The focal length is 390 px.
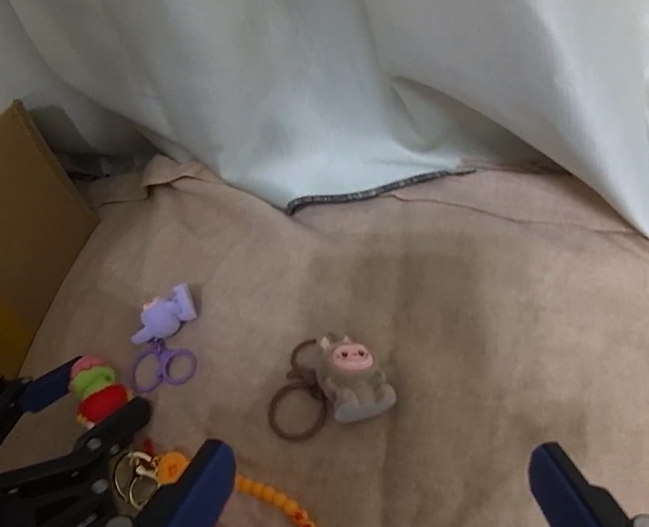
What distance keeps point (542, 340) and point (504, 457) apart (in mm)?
61

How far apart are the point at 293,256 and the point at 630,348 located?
0.199 metres

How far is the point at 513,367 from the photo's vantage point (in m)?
0.160

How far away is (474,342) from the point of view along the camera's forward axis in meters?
0.174

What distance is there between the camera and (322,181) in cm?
27.8

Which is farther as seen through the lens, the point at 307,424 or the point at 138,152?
the point at 138,152

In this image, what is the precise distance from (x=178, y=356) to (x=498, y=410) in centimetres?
17.7

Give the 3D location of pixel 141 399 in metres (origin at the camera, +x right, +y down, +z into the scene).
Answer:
(-0.103, 0.069, 0.190)

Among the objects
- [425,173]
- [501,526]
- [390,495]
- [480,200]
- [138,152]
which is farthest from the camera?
[138,152]

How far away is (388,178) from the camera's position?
263 mm

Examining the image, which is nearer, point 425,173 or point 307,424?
point 307,424

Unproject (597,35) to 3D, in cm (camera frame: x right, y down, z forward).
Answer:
(10.3, -10.1, 11.1)

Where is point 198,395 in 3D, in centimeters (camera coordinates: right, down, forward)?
(-7.1, 6.8, 19.7)

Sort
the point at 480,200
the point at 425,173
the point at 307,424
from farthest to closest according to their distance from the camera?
the point at 425,173, the point at 480,200, the point at 307,424

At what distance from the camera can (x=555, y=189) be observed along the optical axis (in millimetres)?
214

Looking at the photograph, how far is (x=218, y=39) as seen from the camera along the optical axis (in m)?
0.234

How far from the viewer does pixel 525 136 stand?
0.178 m

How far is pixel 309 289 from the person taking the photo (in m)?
0.223

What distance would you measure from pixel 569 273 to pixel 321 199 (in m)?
0.162

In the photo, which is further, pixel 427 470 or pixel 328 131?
pixel 328 131

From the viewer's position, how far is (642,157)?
14.2 centimetres

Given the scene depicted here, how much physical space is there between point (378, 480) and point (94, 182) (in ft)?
1.497

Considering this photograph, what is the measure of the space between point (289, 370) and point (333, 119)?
0.184m
